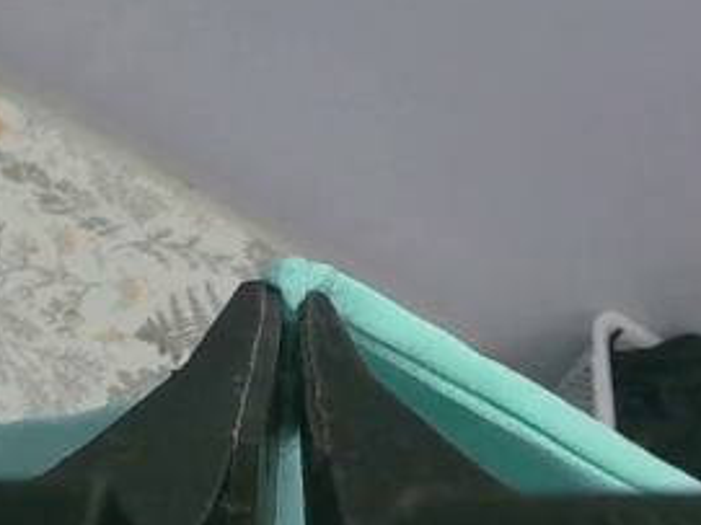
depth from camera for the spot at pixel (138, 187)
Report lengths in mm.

785mm.

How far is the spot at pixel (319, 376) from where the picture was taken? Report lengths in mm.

105mm.

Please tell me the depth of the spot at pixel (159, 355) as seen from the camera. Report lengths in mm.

718mm.

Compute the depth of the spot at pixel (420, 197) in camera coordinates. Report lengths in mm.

847mm.

